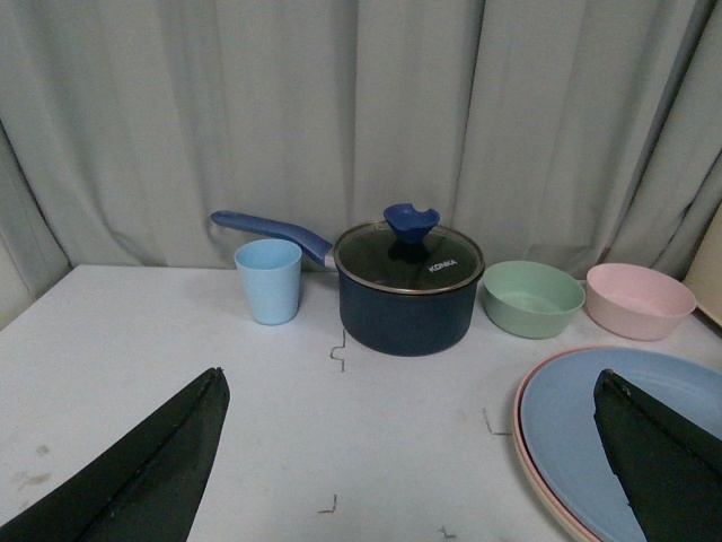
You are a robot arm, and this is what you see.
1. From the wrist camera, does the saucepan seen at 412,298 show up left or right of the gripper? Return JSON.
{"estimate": "right"}
